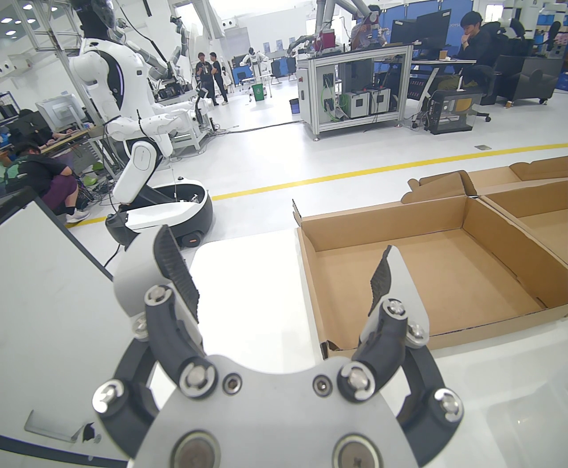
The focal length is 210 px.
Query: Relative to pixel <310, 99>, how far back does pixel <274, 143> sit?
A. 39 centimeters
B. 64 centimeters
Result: A
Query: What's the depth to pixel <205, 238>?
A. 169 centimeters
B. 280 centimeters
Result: A
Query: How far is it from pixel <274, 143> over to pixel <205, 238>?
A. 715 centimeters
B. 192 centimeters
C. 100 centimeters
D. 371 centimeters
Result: B
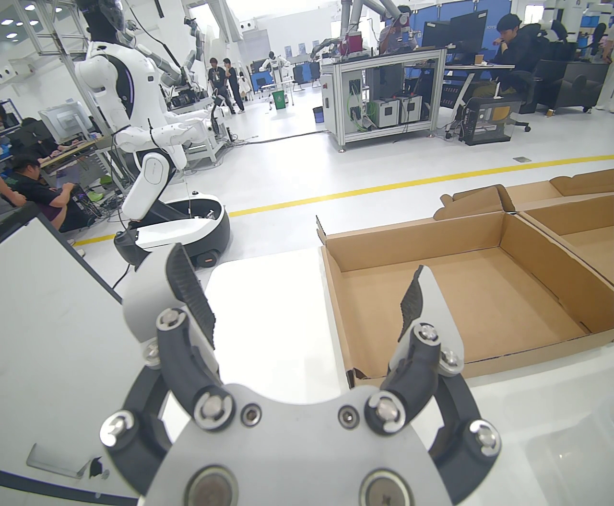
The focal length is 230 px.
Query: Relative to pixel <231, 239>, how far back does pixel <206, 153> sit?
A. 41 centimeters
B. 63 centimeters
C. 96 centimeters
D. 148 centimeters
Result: D
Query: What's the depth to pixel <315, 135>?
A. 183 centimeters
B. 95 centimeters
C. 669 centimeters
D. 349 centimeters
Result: D
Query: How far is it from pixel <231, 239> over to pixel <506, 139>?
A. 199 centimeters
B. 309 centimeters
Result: B
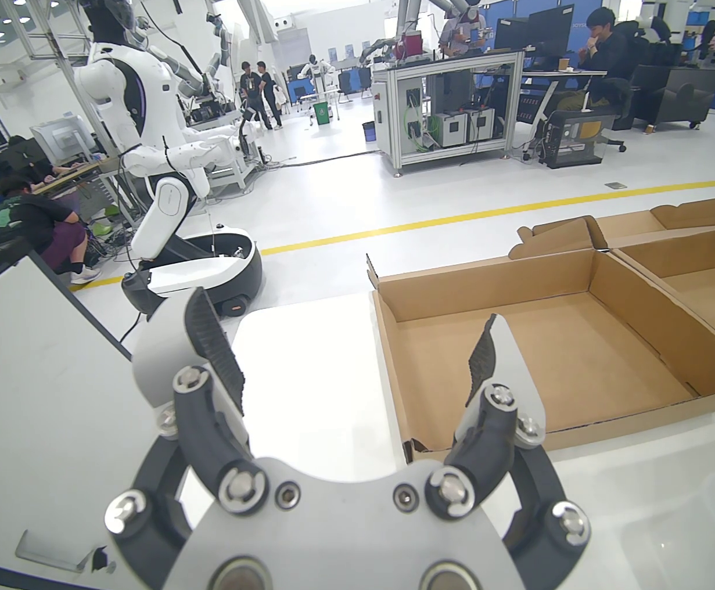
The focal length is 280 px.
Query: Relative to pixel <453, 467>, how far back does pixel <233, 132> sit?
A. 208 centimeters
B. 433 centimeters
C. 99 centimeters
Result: C
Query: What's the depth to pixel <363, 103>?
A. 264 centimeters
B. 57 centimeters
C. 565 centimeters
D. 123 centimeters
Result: C
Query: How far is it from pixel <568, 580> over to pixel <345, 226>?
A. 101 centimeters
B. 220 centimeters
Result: B
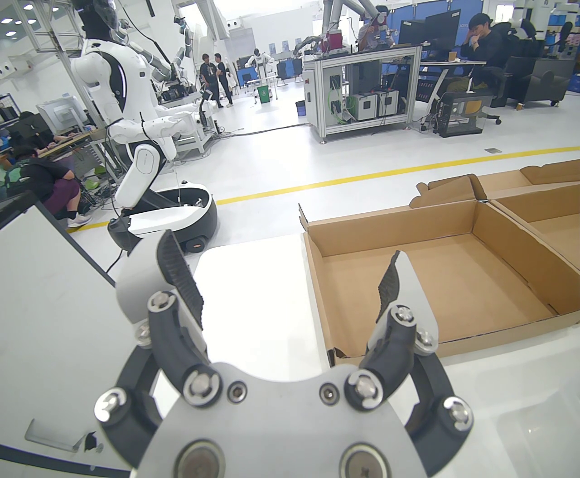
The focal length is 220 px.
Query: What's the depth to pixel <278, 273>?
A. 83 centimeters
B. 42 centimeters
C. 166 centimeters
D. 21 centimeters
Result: B
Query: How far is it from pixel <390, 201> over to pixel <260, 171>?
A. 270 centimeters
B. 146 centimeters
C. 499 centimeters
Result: B
